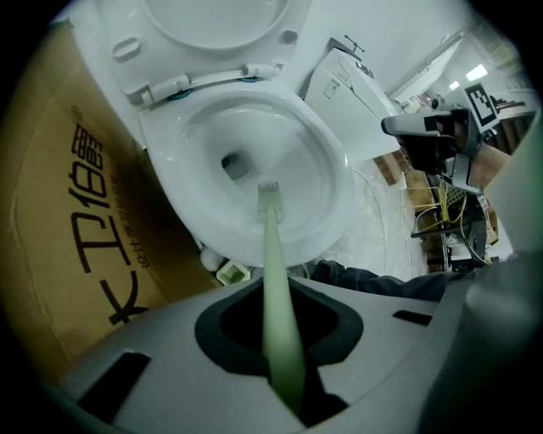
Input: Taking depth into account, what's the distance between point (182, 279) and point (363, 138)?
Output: 0.918 m
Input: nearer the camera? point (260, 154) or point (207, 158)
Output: point (207, 158)
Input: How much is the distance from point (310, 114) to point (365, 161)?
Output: 0.988 m
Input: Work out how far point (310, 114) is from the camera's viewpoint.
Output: 0.250 m
